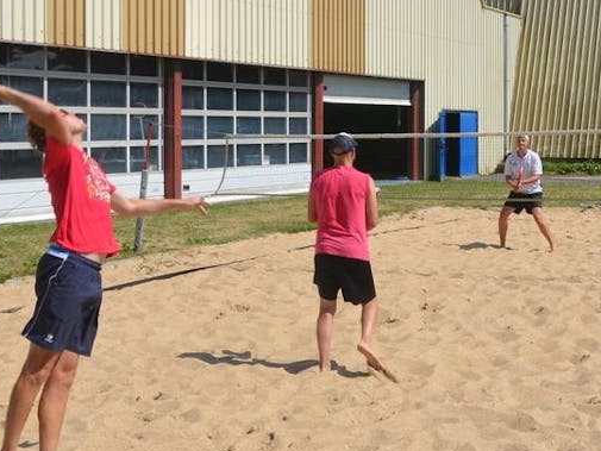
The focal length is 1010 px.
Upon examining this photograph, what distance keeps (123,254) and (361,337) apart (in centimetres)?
572

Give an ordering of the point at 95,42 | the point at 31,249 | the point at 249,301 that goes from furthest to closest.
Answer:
the point at 95,42 → the point at 31,249 → the point at 249,301

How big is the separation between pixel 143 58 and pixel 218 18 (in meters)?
1.77

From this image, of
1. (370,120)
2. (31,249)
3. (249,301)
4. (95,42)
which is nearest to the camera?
(249,301)

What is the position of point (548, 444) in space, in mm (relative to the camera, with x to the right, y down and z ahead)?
(1254, 1110, 5061)

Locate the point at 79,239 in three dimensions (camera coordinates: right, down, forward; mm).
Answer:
(-940, 58, 4414)

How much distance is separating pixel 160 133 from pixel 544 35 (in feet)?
54.8

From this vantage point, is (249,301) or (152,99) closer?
(249,301)

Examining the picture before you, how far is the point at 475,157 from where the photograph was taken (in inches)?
1096

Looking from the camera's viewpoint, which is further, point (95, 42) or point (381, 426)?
point (95, 42)

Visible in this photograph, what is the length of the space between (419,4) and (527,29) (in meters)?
7.27

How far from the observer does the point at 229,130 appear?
66.9ft

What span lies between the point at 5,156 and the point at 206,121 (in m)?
4.92

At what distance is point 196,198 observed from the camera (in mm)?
5291

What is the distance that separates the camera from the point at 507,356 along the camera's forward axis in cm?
687

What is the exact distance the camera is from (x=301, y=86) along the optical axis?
2223 cm

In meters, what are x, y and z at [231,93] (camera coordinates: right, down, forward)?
(-1.37, -2.65, 20.24)

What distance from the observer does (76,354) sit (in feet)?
14.6

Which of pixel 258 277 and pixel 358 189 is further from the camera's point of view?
pixel 258 277

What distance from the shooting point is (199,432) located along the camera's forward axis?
5.45 metres

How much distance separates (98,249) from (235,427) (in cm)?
153

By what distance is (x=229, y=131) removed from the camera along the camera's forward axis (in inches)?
805

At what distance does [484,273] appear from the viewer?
1019 cm
